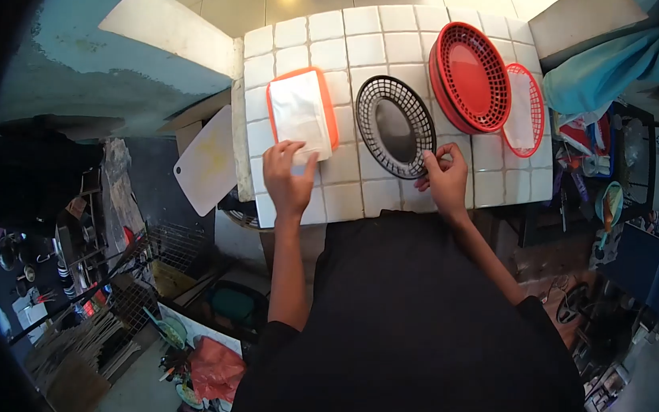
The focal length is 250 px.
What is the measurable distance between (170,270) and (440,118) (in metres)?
1.841

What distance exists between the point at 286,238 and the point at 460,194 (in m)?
0.311

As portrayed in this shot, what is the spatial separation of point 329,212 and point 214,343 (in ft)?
2.941

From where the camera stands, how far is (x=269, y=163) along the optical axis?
42.3 cm

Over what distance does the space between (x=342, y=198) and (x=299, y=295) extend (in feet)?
0.734

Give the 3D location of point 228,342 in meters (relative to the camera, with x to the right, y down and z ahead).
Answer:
(-0.476, 0.613, 0.923)

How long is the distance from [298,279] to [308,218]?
0.522 feet

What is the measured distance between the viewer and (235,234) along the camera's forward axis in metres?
1.640

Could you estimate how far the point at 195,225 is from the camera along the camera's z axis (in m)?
1.694

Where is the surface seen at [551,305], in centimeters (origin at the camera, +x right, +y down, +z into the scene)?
(190.5, 89.6, 134.9)

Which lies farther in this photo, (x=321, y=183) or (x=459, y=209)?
(x=321, y=183)

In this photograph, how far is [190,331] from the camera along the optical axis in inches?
36.73

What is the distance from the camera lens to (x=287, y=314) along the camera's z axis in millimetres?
407

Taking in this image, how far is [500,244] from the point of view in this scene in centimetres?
98.7

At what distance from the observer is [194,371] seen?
0.788 metres

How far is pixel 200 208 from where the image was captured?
0.788 meters

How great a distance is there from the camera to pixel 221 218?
5.392 feet

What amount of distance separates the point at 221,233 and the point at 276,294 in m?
1.419

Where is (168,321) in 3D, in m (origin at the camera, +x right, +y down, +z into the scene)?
(-0.830, 0.566, 0.939)
